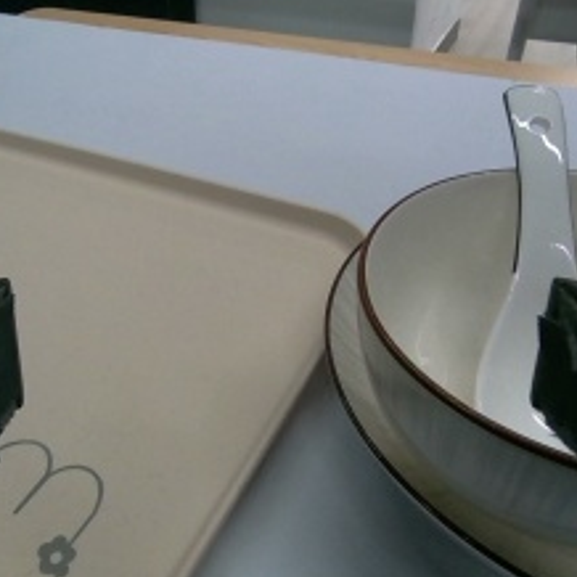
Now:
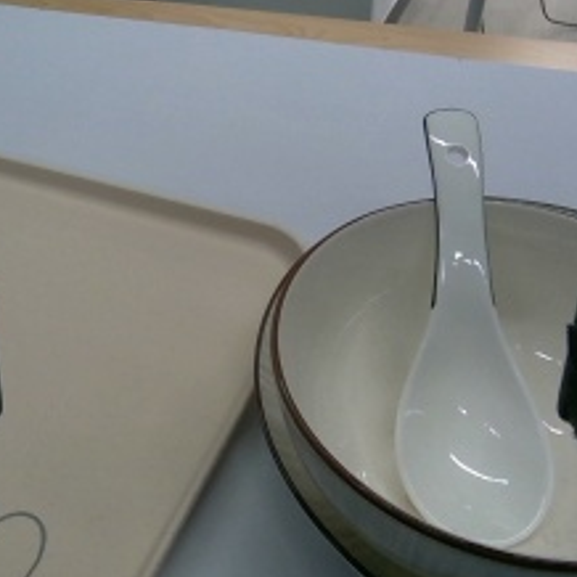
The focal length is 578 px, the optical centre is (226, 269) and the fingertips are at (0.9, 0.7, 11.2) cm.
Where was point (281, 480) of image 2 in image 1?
[357, 438]
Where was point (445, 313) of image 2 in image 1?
[527, 284]
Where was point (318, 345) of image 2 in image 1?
[398, 310]
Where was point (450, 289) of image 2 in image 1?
[532, 262]
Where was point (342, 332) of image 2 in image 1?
[418, 298]
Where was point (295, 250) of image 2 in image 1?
[353, 239]
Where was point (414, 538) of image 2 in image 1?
[522, 461]
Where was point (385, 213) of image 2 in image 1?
[465, 179]
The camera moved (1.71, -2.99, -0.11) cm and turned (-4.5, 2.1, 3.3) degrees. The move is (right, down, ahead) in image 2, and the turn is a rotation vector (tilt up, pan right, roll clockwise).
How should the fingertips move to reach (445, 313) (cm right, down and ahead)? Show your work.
Match in image 1: (527, 284)
Lens distortion: small
Without the rotation = (527, 284) rotated by (4.5, -2.1, -3.3) degrees = (500, 222)
Shift in y = 222 - 313 = -91 px
Pixels from centre = 222 - 269 = -47 px
Depth = (focal length * move down - pixels from centre * move ahead) / shift = (578 * (-2.99) - (-47) * (-0.11)) / (-91) = (-1728.22 - 5.17) / (-91) = -1733.39 / (-91) = 19.0 cm
Right of the camera = (x - centre x) * depth / focal length = (445 - 226) * 19.0 / 578 = 7.2 cm
Down from the camera = (y - centre y) * depth / focal length = (313 - 269) * 19.0 / 578 = 1.4 cm
From the fingertips = (right, down, depth) - fingertips = (7.2, 1.4, 19.0) - (0.9, 0.7, 11.2) = (6.3, 0.7, 7.8) cm
Between the fingers? no
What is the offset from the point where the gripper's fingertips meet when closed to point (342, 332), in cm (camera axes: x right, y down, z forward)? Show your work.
Match in image 1: (418, 298)
Lens distortion: small
Without the rotation = (418, 298) rotated by (4.5, -2.1, -3.3) degrees = (395, 242)
Shift in y = 242 - 332 = -90 px
Pixels from centre = 242 - 269 = -27 px
Depth = (focal length * move down - pixels from centre * move ahead) / shift = (578 * (-2.99) - (-27) * (-0.11)) / (-90) = (-1728.22 - 2.97) / (-90) = -1731.19 / (-90) = 19.2 cm
Right of the camera = (x - centre x) * depth / focal length = (342 - 226) * 19.2 / 578 = 3.9 cm
Down from the camera = (y - centre y) * depth / focal length = (332 - 269) * 19.2 / 578 = 2.1 cm
From the fingertips = (right, down, depth) - fingertips = (3.9, 2.1, 19.2) - (0.9, 0.7, 11.2) = (3.0, 1.4, 8.0) cm
Between the fingers? no
